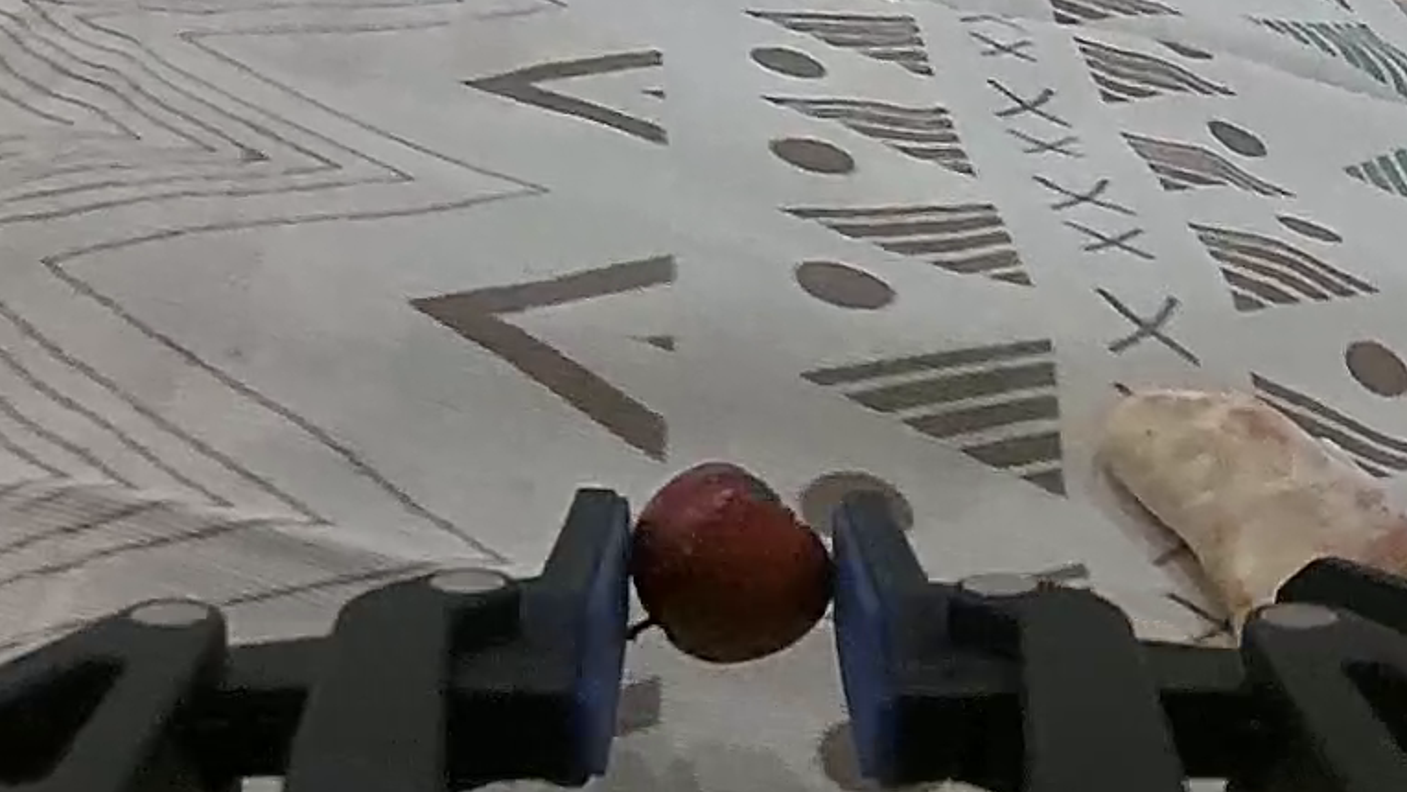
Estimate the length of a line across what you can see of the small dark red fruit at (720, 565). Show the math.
Physical size ≈ 2.0 cm
Edge pixels: (653, 498), (795, 640)
Apparent size = √((795 - 653)² + (640 - 498)²) = 201 px
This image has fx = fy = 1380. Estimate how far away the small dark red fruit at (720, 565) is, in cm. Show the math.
Depth = focal length · physical size / apparent size = 1380 · 2.0 / 201 = 13.7 cm
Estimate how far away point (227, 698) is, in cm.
8.8
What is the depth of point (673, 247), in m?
0.251
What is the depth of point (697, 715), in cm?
17.7
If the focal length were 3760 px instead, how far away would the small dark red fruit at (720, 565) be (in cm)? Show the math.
Depth = focal length · physical size / apparent size = 3760 · 2.0 / 201 = 37.4 cm
